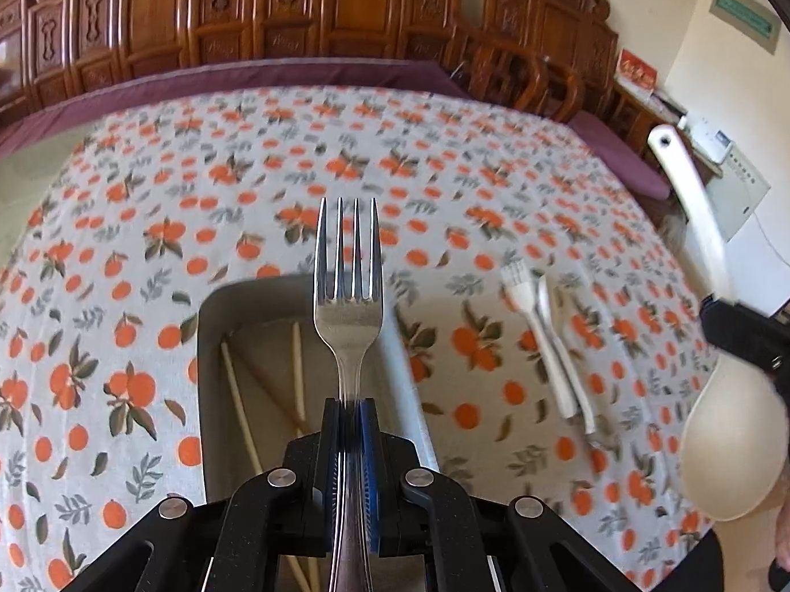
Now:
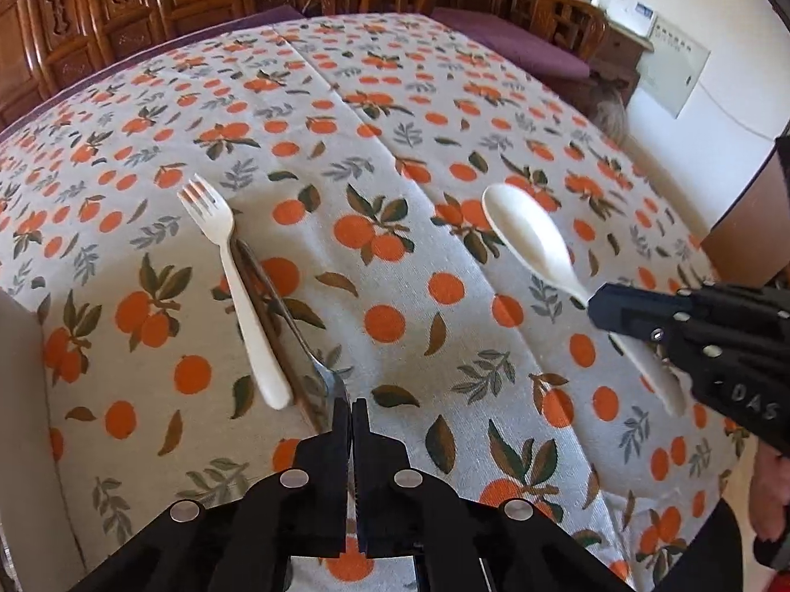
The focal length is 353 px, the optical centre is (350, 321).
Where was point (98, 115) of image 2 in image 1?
[335, 131]
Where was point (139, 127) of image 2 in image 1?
[401, 172]
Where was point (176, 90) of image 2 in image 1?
[417, 145]
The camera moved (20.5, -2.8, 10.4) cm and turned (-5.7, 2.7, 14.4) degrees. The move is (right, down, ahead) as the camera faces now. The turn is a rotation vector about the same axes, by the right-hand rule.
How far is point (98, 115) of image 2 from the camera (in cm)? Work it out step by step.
In image 1: (335, 131)
Lens distortion: too large to triangulate
Depth by eye: about 29.6 cm
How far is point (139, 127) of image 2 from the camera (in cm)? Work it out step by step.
In image 1: (401, 172)
Lens distortion: too large to triangulate
Depth by eye: about 26.9 cm
